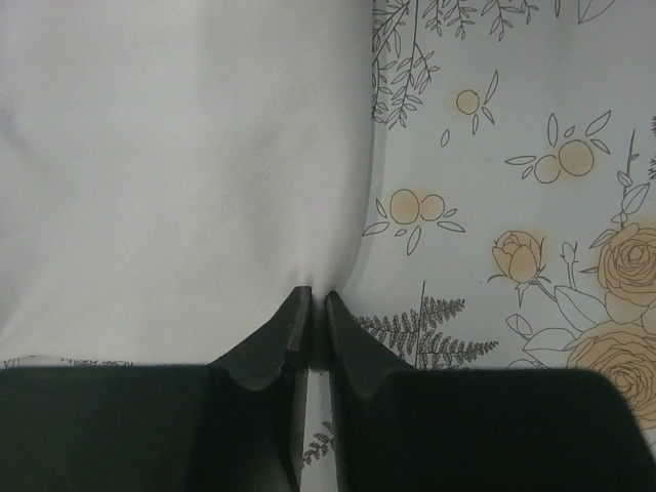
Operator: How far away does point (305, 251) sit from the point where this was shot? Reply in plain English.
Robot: 152 millimeters, roughly.
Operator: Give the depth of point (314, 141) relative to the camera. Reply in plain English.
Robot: It's roughly 148 millimeters from the lens.
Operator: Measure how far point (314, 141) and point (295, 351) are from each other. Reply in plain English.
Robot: Around 82 millimeters, point to point.
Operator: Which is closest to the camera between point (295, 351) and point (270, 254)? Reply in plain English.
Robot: Point (295, 351) sits closer.
